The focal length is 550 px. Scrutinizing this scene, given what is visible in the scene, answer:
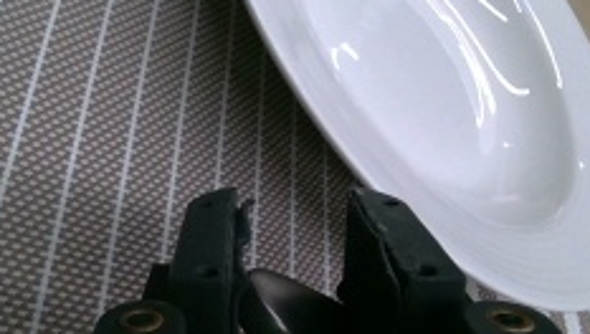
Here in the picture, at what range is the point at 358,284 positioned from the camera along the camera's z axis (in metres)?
0.094

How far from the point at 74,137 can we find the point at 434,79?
6.14 inches

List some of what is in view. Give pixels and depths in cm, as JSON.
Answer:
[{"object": "striped mat", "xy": [29, 160], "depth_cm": 11.6}, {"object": "white plate", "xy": [472, 97], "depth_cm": 24.7}]

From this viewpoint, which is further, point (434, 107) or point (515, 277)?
point (434, 107)

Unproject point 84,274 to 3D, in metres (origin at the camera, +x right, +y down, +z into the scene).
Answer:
(-0.045, 0.023, 0.113)

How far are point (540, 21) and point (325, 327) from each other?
0.225 metres

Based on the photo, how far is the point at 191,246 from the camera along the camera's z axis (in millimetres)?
83

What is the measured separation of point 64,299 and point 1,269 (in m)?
0.014

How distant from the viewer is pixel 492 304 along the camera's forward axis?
0.075 meters

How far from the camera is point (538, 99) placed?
0.834 ft

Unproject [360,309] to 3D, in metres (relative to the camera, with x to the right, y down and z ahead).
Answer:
(0.011, 0.024, 0.091)

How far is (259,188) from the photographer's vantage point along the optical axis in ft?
0.511

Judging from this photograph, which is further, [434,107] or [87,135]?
[434,107]

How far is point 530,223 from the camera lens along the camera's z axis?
0.197 m

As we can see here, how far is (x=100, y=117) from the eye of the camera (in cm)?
13.3

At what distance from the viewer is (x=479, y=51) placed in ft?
0.863

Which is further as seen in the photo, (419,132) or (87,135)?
(419,132)

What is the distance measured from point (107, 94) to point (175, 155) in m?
0.023
